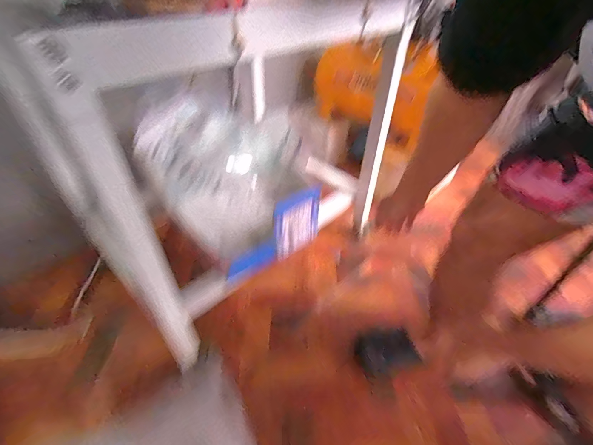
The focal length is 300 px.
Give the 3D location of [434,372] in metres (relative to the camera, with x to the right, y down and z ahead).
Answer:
(0.363, 0.393, 0.794)

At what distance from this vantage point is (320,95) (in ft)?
4.37

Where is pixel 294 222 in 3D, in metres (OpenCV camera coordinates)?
(-0.006, -0.001, 0.769)

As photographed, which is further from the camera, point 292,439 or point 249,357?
point 249,357

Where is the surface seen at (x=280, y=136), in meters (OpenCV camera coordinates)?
(-0.050, -0.268, 0.945)

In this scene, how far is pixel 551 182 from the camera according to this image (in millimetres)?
429

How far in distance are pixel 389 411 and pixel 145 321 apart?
0.70 meters

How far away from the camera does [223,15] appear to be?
391 millimetres

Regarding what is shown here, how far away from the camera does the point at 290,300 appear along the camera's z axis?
940 mm

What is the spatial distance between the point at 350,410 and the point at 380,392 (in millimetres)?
91

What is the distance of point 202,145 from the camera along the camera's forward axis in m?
1.06

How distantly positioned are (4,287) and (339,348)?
1.00m

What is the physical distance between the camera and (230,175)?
884mm

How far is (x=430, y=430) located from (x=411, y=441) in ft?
0.17

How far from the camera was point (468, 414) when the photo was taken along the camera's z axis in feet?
2.36

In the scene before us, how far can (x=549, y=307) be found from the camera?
0.85 meters

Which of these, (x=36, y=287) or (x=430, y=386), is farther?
(x=36, y=287)

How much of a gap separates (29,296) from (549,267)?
1.53 m

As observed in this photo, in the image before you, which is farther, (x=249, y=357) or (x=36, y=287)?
(x=36, y=287)

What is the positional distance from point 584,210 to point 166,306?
84.0cm

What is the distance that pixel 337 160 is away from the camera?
56.84 inches
